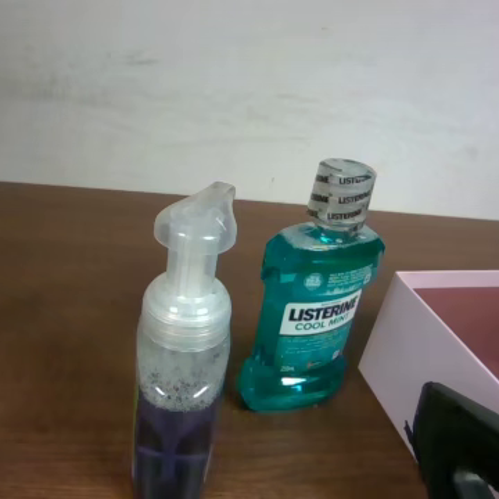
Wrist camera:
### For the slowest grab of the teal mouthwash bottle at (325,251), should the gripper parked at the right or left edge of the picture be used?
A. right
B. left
B

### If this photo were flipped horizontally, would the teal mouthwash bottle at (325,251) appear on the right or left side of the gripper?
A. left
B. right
A

